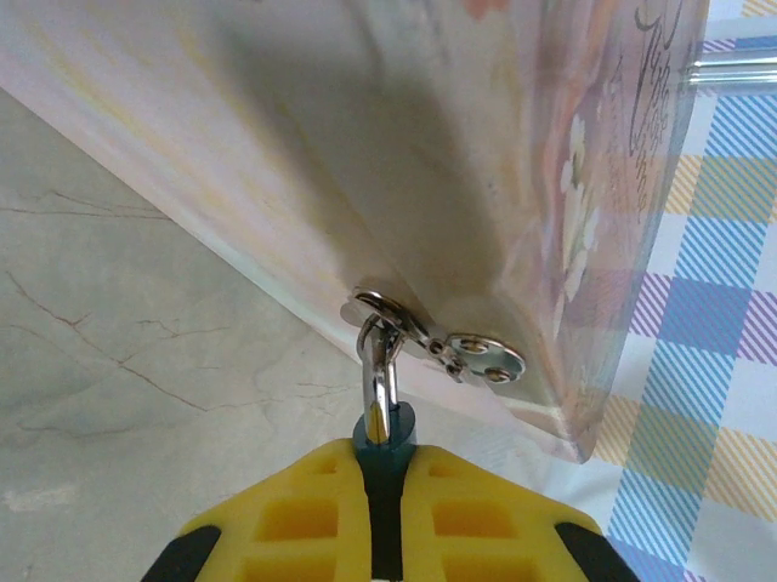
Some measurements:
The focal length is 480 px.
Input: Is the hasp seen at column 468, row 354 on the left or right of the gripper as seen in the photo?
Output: right
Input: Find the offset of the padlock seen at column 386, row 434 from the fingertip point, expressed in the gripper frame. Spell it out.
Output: zero centimetres to the right, one centimetre up, zero centimetres back
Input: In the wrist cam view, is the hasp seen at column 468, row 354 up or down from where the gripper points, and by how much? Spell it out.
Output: three centimetres up
